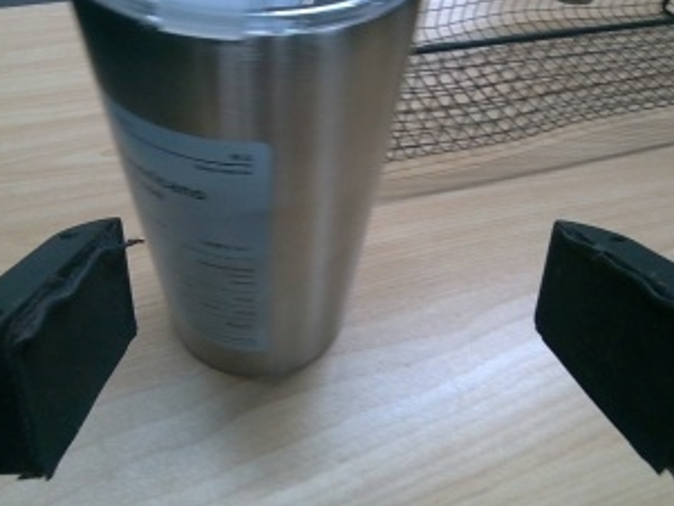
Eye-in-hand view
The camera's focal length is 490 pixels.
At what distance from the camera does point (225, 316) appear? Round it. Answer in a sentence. Measured from the camera, point (225, 316) is 0.18m away.
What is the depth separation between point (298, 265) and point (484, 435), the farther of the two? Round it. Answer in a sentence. Taking point (298, 265) as the reference, point (484, 435) is farther away by 0.06m.
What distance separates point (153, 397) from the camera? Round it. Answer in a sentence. Seen from the camera, point (153, 397) lies at a depth of 0.21m.
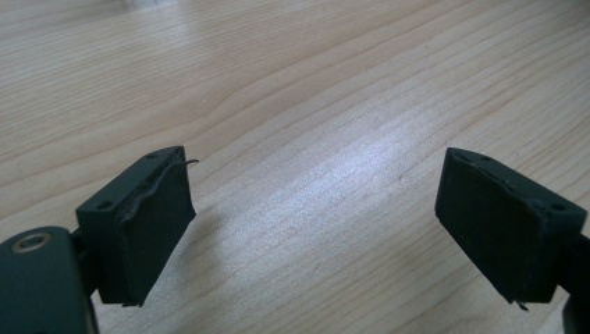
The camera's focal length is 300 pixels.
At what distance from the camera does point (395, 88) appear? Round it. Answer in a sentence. Measured from the camera, point (395, 88) is 0.15m away.
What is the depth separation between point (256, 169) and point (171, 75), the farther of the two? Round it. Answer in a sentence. Taking point (256, 169) as the reference, point (171, 75) is farther away by 0.02m.
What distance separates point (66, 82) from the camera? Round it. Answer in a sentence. Seen from the camera, point (66, 82) lies at a depth of 0.14m.
